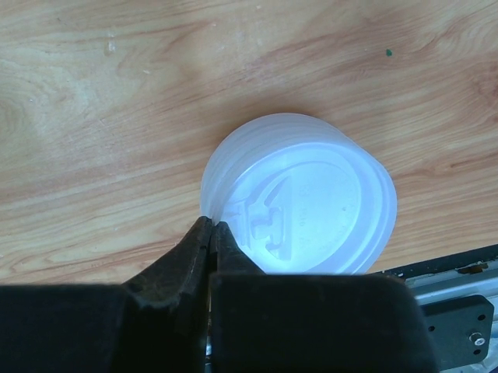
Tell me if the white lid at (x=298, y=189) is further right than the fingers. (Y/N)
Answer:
Y.
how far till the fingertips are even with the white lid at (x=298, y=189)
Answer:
21 millimetres.
